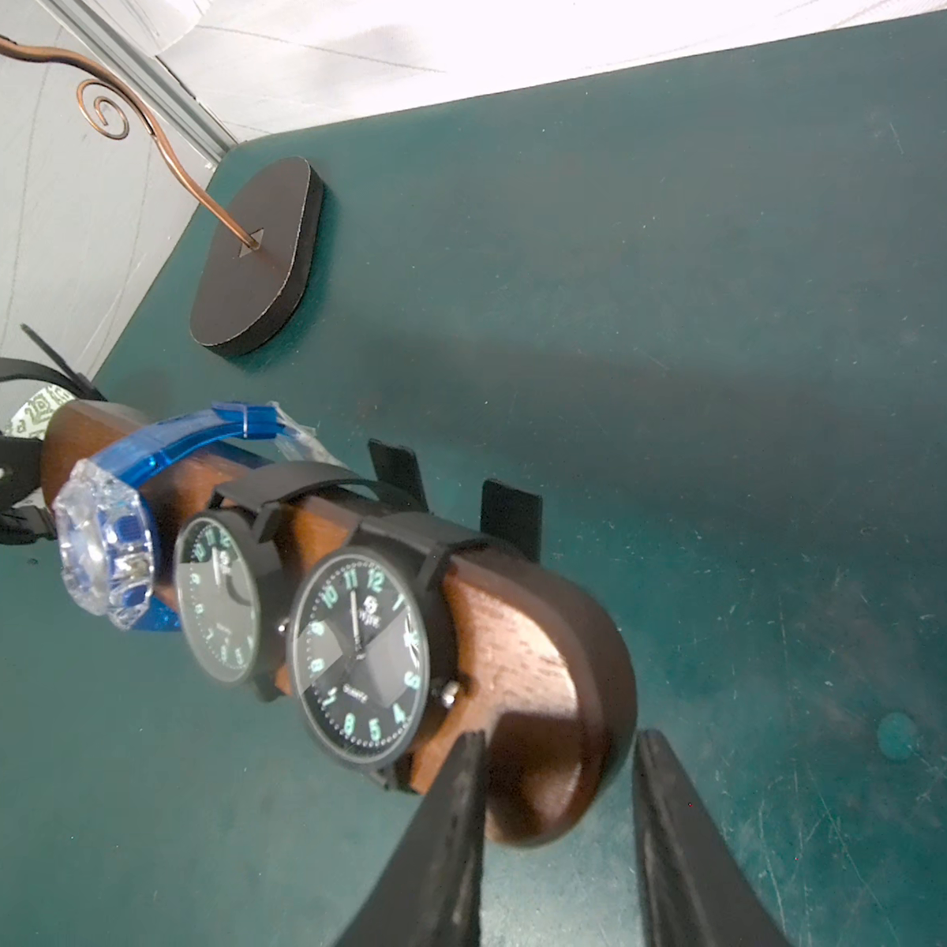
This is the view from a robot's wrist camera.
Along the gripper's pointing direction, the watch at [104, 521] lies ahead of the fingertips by 58 mm.
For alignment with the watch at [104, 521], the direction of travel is left.
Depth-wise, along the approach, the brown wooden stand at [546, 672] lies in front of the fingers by 6 mm.
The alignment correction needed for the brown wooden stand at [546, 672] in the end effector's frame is 1 mm to the left and 14 mm up.
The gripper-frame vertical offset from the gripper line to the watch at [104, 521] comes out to 10 mm up.
